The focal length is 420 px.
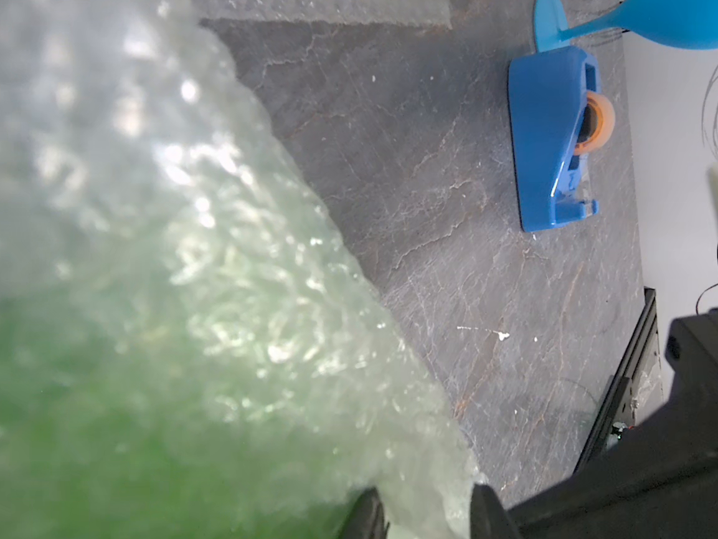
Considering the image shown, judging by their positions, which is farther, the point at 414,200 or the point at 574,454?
the point at 574,454

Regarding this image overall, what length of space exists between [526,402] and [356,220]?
212 millimetres

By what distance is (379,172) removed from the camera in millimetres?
198

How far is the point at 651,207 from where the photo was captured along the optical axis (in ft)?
1.861

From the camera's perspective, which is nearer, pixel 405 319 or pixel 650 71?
pixel 405 319

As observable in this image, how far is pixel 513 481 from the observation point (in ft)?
0.964

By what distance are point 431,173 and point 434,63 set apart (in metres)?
0.057

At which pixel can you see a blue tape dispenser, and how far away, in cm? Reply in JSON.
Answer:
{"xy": [552, 142], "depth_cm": 27.1}

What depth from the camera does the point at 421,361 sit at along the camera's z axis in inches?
8.75

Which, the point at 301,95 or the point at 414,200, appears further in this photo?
the point at 414,200

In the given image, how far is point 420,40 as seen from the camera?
21.3cm

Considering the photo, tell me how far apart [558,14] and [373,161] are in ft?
0.874

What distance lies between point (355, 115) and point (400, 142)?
31 millimetres

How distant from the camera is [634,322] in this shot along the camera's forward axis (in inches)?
21.19

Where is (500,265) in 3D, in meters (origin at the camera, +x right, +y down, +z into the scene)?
(0.100, -0.002, 0.278)

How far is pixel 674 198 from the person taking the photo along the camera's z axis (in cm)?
54.5

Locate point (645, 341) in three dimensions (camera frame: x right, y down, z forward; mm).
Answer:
(430, 101, 567)

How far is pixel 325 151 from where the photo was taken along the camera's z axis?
17.6 cm
